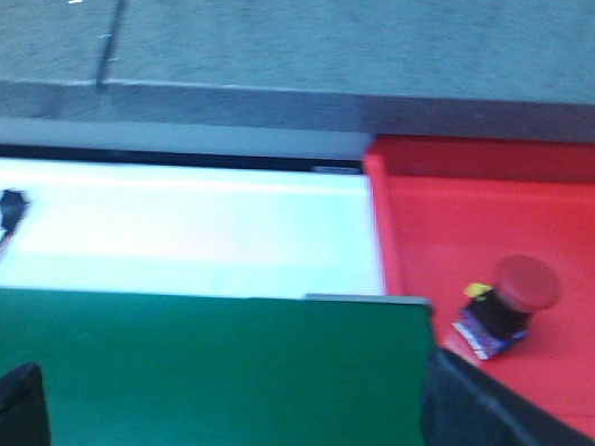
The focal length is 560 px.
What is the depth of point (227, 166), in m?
0.504
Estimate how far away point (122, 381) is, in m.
0.308
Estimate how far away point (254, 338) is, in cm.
32.3
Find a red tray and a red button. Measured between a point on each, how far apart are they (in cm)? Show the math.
Red tray: at (462, 203), depth ≈ 47.4 cm
Red button: at (528, 283), depth ≈ 33.6 cm
Difference in the image plane ≈ 6.1 cm
Depth difference = 47.4 − 33.6 = 13.8 cm
Distance = √(difference in the image plane² + depth difference²) = √(6.1² + 13.8²) = 15.1 cm
